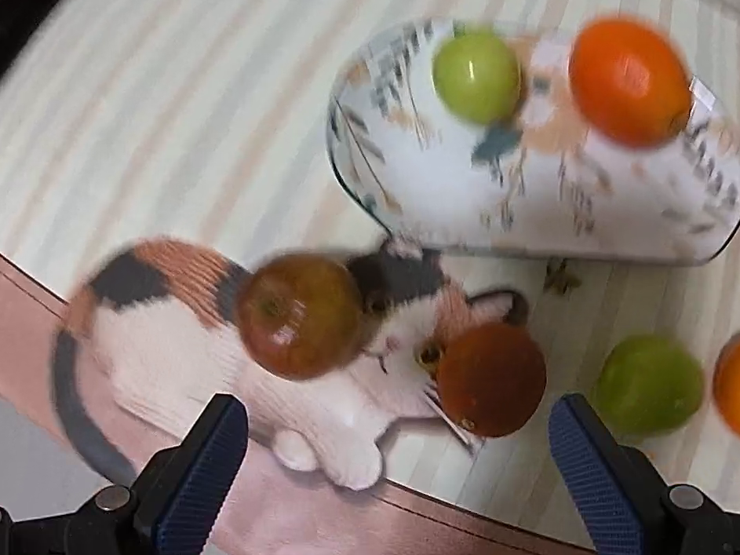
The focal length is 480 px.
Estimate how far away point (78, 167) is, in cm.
29.2
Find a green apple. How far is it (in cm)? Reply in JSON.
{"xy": [477, 78], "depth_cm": 24.5}
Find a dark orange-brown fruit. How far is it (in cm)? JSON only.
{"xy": [490, 379], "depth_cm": 21.0}
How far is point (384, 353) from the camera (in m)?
0.26
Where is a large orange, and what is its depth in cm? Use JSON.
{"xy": [629, 82], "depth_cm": 22.5}
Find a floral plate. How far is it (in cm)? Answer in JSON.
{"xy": [538, 180], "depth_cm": 27.7}
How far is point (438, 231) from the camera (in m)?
0.26
